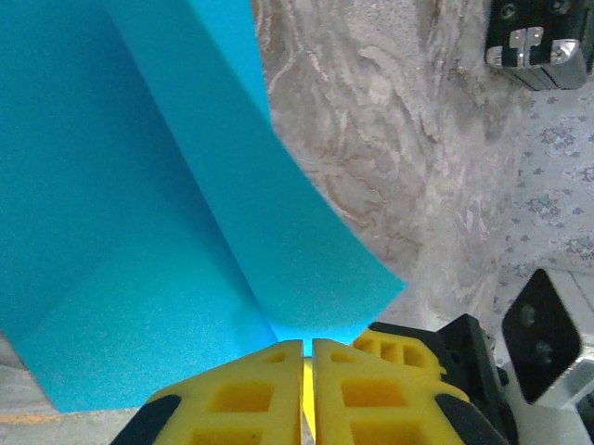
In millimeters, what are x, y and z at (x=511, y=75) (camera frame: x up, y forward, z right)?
(142, 346, 202)

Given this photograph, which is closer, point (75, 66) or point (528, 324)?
point (75, 66)

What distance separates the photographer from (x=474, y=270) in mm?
429

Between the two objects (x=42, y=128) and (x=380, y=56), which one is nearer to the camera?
(x=42, y=128)

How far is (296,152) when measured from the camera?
14.7 centimetres

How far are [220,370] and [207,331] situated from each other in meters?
0.048

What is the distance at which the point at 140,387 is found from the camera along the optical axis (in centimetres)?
10.8

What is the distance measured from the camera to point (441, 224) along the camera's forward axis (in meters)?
0.304

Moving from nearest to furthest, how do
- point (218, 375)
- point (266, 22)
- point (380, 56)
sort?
point (218, 375), point (266, 22), point (380, 56)

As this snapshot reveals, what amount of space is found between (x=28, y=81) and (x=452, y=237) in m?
0.332

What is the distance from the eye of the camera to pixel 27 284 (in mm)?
81

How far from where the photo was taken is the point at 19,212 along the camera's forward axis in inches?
2.96

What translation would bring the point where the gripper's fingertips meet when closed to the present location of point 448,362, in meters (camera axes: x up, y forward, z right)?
(-0.031, 0.078, 0.068)

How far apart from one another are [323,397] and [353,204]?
133 millimetres

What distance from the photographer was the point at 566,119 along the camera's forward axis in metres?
0.566

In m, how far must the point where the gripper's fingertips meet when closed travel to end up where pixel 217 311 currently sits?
0.039

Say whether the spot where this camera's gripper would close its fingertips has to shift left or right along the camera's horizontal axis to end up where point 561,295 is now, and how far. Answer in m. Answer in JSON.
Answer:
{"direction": "right", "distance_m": 0.094}

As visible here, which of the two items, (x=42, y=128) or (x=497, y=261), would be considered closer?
(x=42, y=128)

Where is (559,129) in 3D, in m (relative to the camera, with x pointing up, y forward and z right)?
(0.150, 0.574, 0.411)

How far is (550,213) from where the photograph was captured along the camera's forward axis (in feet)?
1.937

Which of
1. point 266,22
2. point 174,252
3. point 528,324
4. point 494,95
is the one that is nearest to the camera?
point 174,252

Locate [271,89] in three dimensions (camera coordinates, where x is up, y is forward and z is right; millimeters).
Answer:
(48, 130, -11)

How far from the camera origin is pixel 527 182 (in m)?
0.608

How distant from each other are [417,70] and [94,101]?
7.55 inches

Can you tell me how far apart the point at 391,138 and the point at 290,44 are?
9.4 centimetres

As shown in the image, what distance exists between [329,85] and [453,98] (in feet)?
0.524

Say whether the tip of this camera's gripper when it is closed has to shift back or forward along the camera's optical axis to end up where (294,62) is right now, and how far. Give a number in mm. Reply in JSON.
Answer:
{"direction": "forward", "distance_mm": 44}
